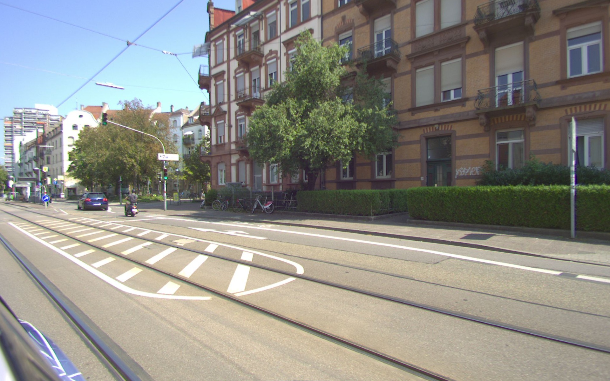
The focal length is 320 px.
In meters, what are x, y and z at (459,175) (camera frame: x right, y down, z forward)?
(7.75, -0.65, 15.42)

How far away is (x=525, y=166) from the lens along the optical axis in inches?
544

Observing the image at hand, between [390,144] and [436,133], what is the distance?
2.89m

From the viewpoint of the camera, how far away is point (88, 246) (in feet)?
31.3

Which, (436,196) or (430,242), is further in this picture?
(436,196)

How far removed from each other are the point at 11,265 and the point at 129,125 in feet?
121

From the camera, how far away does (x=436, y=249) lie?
788 centimetres

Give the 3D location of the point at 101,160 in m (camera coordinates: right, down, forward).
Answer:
(-27.37, -3.84, 43.69)

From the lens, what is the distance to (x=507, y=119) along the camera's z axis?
1404 centimetres

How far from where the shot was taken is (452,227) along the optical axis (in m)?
10.5

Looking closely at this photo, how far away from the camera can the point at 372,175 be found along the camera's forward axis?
1863 centimetres

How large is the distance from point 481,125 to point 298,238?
421 inches

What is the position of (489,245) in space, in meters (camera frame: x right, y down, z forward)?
(4.74, 1.36, 7.93)

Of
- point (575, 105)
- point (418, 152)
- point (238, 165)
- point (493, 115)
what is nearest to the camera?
point (575, 105)

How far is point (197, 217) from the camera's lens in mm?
19405

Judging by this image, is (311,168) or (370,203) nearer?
(370,203)

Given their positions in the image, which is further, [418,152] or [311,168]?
[418,152]

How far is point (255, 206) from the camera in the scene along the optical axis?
59.6 feet

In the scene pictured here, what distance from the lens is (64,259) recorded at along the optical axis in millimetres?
7596

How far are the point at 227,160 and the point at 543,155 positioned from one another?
2269 centimetres

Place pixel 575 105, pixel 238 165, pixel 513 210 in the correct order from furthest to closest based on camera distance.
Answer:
1. pixel 238 165
2. pixel 575 105
3. pixel 513 210

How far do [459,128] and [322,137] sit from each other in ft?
23.1

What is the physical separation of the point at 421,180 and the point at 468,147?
275 cm
